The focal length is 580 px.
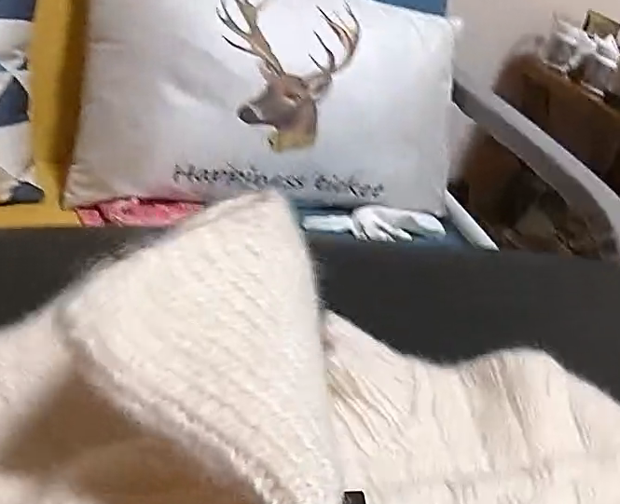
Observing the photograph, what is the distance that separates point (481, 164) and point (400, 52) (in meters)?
0.683

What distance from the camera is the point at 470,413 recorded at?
237 mm

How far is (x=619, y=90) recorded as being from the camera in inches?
42.84

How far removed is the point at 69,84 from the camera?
0.696 metres

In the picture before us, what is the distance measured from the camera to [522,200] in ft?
4.262

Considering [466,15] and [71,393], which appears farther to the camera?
[466,15]

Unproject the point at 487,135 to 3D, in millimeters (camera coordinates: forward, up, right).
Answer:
(1315, 290, 417)

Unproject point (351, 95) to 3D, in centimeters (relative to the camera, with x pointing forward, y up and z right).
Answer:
(71.4, 20.1, 5.2)

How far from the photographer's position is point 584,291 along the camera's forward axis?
373 mm

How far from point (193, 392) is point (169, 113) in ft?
1.944

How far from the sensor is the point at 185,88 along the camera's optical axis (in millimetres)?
643

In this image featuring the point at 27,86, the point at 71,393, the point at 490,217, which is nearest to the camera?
the point at 71,393

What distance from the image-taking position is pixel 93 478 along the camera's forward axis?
16.1cm

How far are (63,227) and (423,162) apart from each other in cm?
58.9

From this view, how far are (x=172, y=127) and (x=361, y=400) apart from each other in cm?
50.6

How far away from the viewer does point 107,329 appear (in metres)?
0.104

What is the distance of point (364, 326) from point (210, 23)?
1.630 feet

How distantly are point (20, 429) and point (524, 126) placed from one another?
29.25 inches

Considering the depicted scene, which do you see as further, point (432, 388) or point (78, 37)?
point (78, 37)

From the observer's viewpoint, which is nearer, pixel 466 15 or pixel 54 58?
pixel 54 58

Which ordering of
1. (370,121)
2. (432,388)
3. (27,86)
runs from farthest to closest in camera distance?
(370,121) > (27,86) > (432,388)

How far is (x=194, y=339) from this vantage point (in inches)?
4.36

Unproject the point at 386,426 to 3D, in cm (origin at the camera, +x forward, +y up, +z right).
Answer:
(22.0, -6.9, 3.1)
